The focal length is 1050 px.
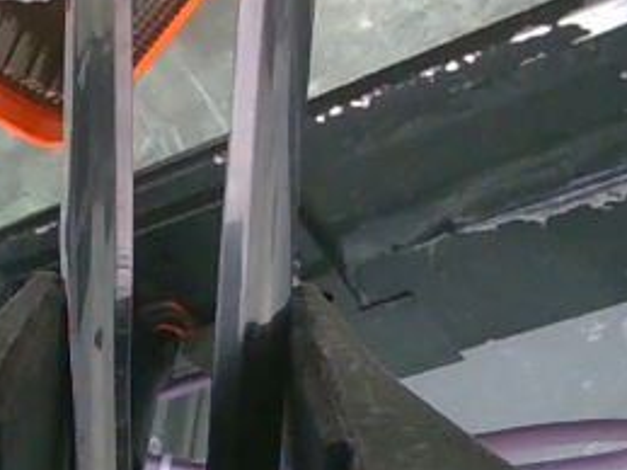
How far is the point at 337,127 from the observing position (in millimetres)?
328

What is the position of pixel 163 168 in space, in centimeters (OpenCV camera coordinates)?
(-5.1, -2.2, 34.5)

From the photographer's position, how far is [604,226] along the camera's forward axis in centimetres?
34.6

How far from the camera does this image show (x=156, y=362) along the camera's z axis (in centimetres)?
38.4

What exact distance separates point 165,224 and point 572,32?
145mm

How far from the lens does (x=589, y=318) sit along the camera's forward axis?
0.38m

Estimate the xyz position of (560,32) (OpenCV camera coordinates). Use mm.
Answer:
(69, -57, 299)

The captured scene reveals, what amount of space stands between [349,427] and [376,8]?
22.1 cm

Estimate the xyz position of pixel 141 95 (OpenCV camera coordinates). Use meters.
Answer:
(-0.054, -0.044, 0.324)

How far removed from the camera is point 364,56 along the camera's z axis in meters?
0.31

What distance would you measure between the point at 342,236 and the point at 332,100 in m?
0.06

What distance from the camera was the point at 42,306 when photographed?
0.406ft

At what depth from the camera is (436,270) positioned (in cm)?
36.3

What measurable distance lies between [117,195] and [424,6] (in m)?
0.18

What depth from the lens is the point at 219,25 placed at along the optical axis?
0.30m

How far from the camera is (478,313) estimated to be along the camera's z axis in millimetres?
379
